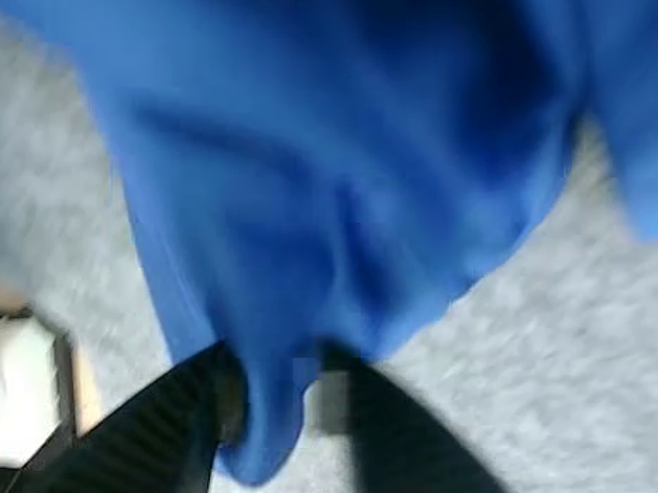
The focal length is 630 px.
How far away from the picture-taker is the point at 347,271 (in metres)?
0.133

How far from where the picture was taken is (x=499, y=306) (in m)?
0.149

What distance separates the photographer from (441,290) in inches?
5.29

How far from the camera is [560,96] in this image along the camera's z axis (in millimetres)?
108

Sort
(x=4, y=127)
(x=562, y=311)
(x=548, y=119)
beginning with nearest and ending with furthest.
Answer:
1. (x=548, y=119)
2. (x=562, y=311)
3. (x=4, y=127)

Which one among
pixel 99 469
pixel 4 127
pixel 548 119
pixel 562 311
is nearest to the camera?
pixel 99 469

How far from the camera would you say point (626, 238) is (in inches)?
5.13

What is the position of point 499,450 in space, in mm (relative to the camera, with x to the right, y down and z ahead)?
(46, 55, 172)

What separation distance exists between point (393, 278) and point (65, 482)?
7.2 centimetres

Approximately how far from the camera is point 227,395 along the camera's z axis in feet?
0.381

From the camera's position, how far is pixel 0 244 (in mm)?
201

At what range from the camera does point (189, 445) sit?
0.098m

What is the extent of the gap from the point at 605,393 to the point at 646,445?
0.018m

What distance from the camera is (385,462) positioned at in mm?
97

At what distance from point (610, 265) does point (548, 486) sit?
2.84 inches

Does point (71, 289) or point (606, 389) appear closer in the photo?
point (606, 389)

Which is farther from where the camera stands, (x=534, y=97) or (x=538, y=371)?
(x=538, y=371)

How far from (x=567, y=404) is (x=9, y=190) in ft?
0.542

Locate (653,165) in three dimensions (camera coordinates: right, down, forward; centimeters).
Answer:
(5.5, -1.4, 10.8)

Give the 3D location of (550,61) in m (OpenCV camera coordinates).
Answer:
(0.037, -0.031, 0.106)

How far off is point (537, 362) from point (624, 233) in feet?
0.131

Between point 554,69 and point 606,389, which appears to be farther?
point 606,389

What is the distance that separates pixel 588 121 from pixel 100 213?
5.11 inches
